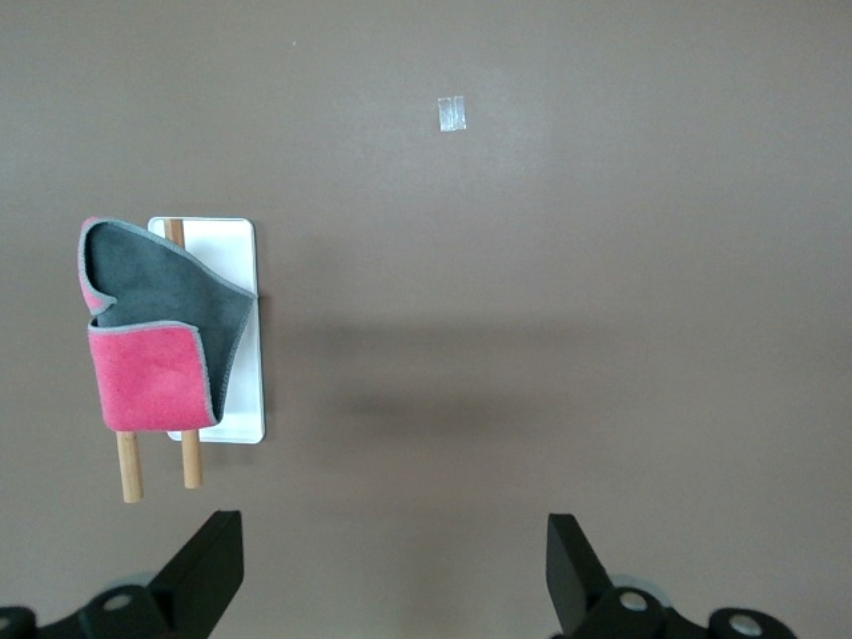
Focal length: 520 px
alignment offset from the tool axis to the small white tray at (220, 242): left 203 mm, up 114 mm
the small white tray depth along approach from the jaw tips: 368 mm
